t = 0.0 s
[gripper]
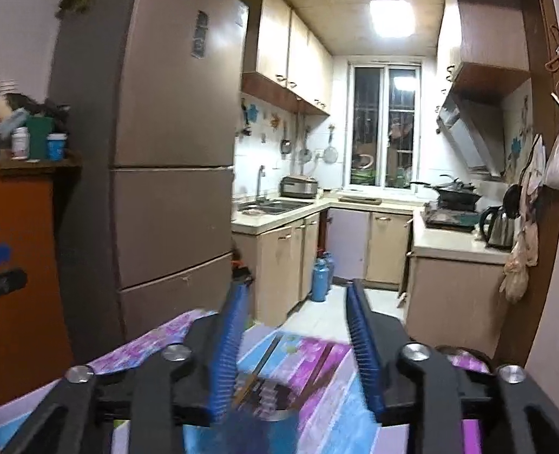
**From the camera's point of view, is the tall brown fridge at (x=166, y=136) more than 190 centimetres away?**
no

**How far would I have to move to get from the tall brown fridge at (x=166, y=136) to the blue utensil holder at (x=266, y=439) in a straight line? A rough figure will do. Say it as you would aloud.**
eighty-seven centimetres

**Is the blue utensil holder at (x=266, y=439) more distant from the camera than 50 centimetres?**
no

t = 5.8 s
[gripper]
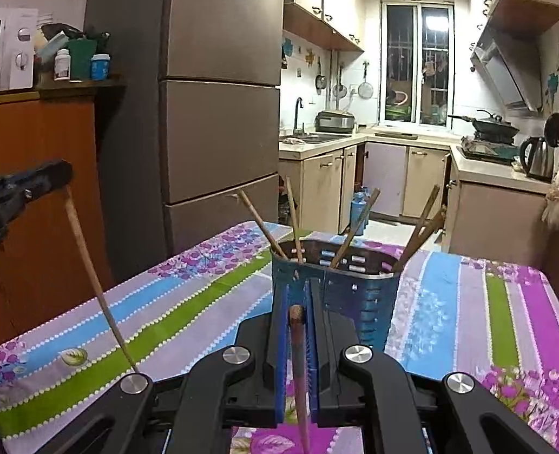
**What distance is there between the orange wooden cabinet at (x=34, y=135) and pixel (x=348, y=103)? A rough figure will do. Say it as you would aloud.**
three hundred ten centimetres

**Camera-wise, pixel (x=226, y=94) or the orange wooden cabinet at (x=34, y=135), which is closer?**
the orange wooden cabinet at (x=34, y=135)

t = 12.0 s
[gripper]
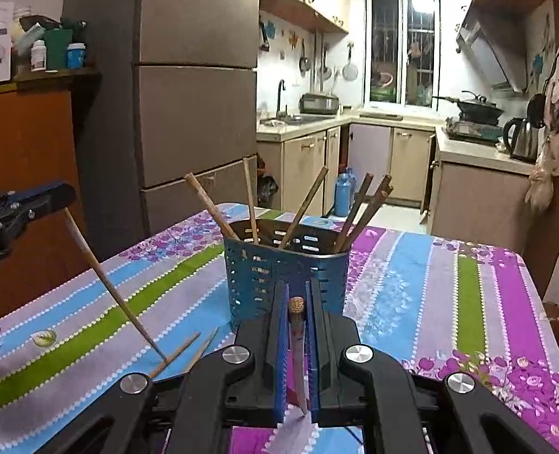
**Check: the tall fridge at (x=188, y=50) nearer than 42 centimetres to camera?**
no

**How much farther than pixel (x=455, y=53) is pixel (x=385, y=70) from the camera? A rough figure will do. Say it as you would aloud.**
forty-eight centimetres

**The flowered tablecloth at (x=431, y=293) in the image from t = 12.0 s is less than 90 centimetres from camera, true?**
yes

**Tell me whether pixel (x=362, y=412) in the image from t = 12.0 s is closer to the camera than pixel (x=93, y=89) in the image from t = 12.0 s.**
yes

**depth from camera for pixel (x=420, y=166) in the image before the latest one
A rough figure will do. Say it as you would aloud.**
two hundred seventy centimetres

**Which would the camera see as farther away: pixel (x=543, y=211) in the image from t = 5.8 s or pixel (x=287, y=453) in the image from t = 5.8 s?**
pixel (x=543, y=211) in the image from t = 5.8 s

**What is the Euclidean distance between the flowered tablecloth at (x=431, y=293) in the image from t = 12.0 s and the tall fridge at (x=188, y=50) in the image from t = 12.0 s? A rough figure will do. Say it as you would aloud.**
ninety centimetres

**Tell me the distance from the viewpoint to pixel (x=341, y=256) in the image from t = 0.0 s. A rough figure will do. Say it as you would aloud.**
three hundred seven centimetres

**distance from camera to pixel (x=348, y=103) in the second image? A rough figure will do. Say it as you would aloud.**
three hundred twenty-six centimetres

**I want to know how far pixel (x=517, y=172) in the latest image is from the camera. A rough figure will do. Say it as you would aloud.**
one hundred twenty-one centimetres

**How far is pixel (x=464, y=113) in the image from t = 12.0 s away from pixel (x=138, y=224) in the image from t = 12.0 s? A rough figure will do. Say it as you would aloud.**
one hundred ninety-two centimetres

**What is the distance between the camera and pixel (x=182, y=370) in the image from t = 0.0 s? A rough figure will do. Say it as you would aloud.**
seven centimetres

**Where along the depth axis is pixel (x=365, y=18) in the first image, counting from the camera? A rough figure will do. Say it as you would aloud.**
two hundred nineteen centimetres

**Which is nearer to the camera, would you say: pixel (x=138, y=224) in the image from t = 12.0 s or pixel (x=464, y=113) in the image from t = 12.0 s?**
pixel (x=138, y=224) in the image from t = 12.0 s

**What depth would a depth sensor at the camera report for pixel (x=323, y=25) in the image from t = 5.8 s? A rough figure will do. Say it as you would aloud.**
two hundred nine centimetres

